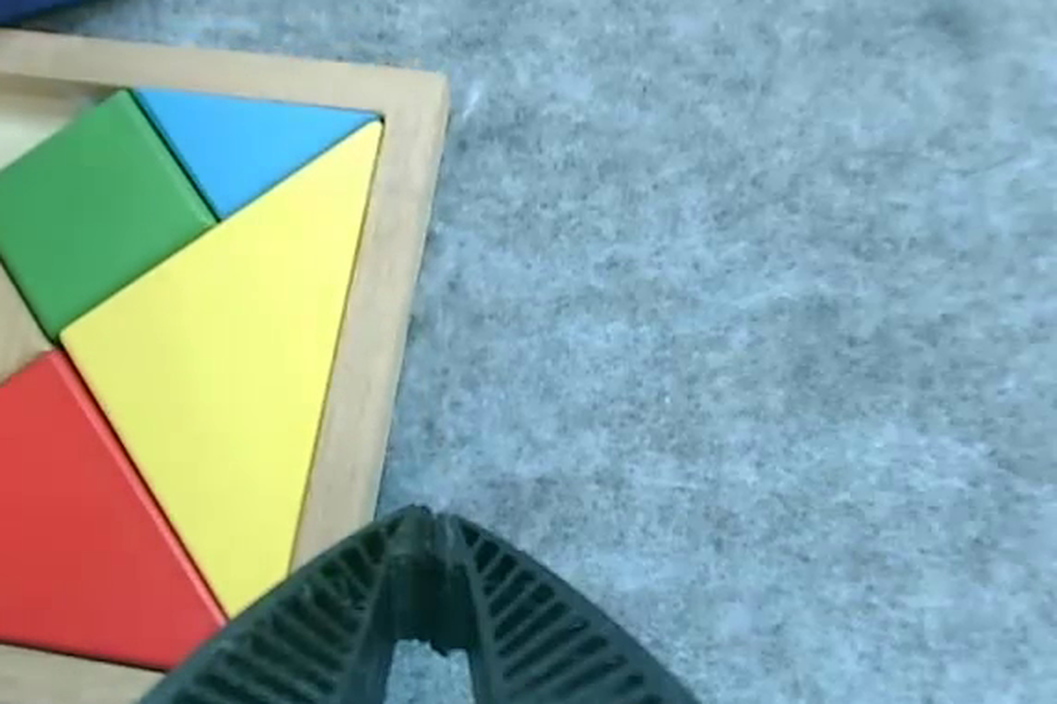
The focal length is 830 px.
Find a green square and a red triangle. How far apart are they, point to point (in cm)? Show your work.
Green square: at (87, 207), depth ≈ 14.8 cm
Red triangle: at (13, 521), depth ≈ 13.5 cm
Difference across the image ≈ 5.4 cm
Depth difference = 14.8 - 13.5 = 1.3 cm
Distance = sqrt(difference across the image^2 + depth difference^2) = sqrt(5.4^2 + 1.3^2) = 5.6 cm
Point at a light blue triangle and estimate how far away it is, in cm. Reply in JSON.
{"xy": [246, 137], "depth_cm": 15.1}
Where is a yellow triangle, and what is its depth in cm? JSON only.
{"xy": [235, 394], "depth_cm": 13.9}
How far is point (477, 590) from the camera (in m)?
0.105
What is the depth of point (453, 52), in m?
0.161
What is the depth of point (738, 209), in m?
0.150
